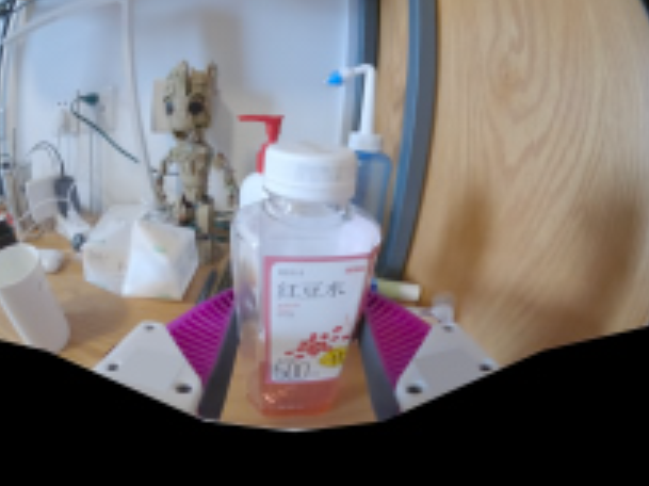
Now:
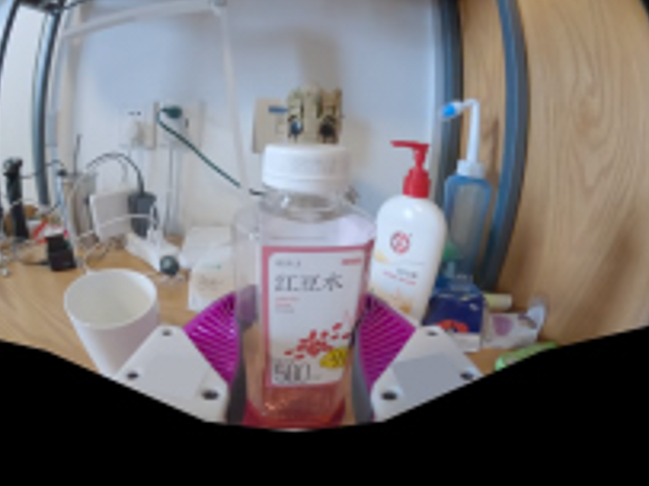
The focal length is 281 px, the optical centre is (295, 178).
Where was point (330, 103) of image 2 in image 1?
[200, 81]
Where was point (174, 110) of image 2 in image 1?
[92, 97]
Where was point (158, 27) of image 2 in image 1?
[81, 20]
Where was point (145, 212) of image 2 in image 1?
[64, 195]
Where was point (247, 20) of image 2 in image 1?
[155, 4]
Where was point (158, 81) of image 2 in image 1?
[79, 71]
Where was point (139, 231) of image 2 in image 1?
[63, 212]
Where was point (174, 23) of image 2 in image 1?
[94, 15]
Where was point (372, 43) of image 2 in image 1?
[277, 14]
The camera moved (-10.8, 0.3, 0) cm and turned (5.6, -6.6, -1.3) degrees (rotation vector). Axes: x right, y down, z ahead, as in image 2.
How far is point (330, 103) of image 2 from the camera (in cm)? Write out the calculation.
In image 1: (200, 81)
Lens distortion: too large to triangulate
Depth ≈ 30.0 cm
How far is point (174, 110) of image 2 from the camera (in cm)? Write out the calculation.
In image 1: (92, 97)
Lens distortion: too large to triangulate
Depth ≈ 43.0 cm
